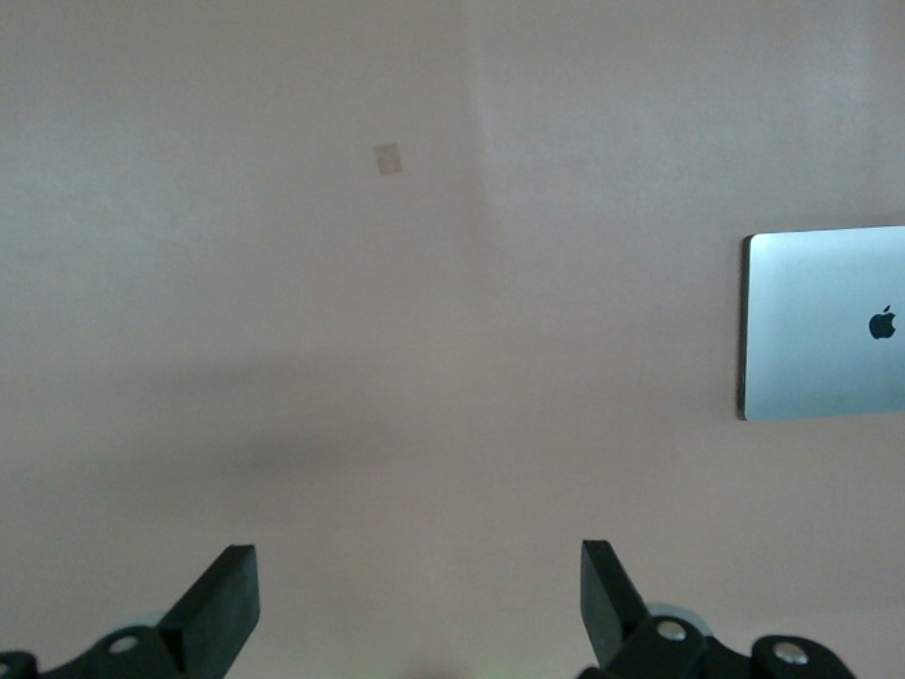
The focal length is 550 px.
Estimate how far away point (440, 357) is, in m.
0.600
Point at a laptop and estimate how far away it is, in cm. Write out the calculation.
Pixel: (825, 290)
Edges: (821, 231), (821, 415)
Size in the image = 415 - 231 = 184 px
True size ~ 20.7 cm
Depth = focal length * true size / size in the image = 550 * 20.7 / 184 = 61.9 cm
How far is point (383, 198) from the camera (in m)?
0.569
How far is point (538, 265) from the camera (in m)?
0.587
